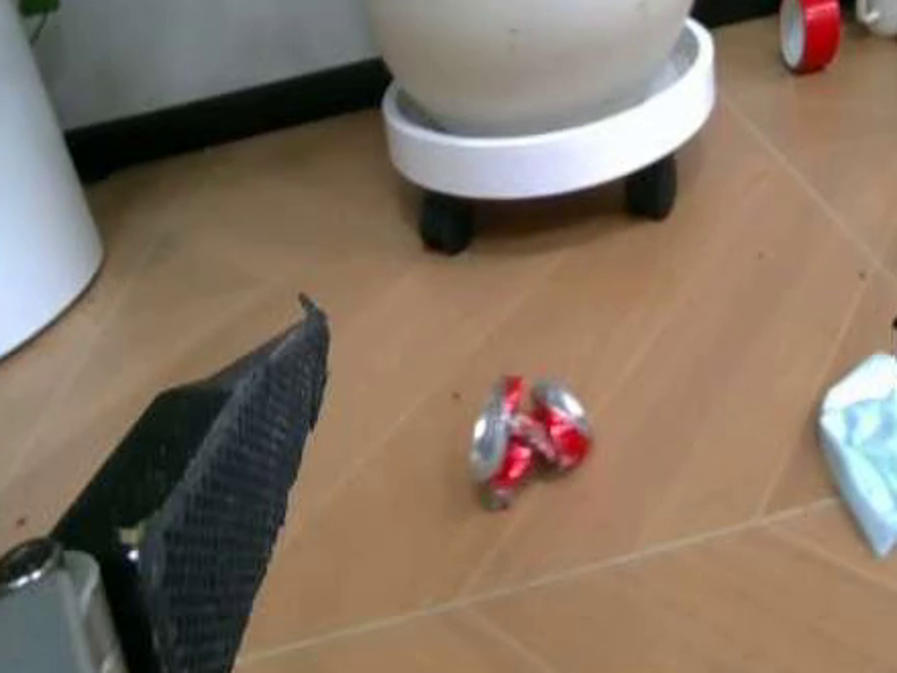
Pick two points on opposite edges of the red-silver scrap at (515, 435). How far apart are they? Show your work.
Actual size ~ 8.9 cm
Edges: (470, 461), (579, 401)
Size in pixels = sqrt((579 - 470)**2 + (461 - 401)**2) = 124 px
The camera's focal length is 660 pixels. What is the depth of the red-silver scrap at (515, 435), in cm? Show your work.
Depth = focal length * actual size / size in pixels = 660 * 8.9 / 124 = 47.4 cm
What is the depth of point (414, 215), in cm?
81.6
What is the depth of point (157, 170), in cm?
105.9
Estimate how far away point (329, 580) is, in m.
0.46
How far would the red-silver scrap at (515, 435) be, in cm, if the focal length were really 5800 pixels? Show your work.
Depth = focal length * actual size / size in pixels = 5800 * 8.9 / 124 = 416.3 cm
